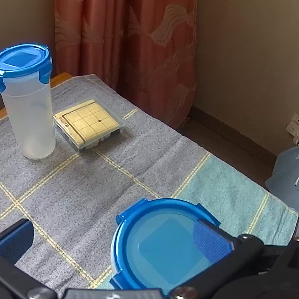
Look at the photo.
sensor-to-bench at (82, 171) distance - 362 mm
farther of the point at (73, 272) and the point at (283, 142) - the point at (283, 142)
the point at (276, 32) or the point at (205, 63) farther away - the point at (205, 63)
